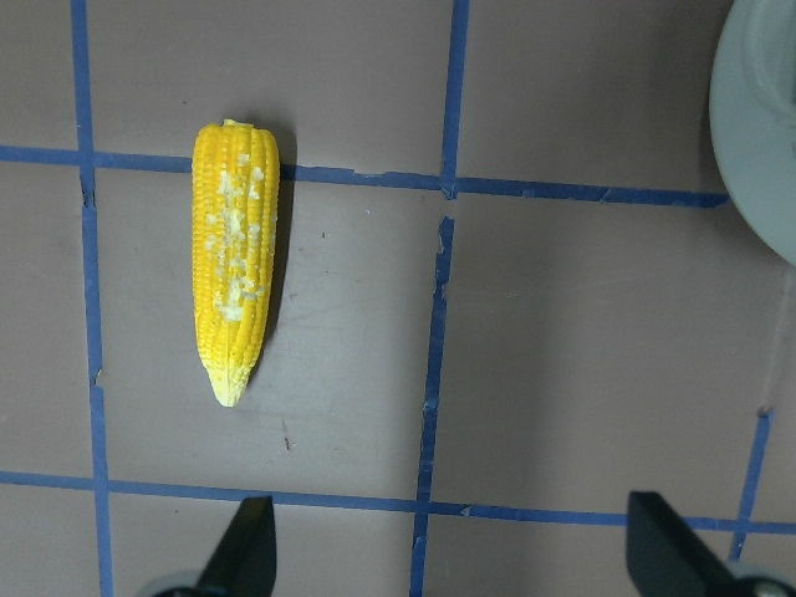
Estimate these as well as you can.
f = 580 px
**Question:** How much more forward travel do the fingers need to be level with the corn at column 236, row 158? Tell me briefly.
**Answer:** About 0.182 m.

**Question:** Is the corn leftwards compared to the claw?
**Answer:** yes

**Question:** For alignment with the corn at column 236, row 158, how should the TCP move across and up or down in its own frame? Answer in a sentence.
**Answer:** Shift 0.107 m left and 0.119 m up.

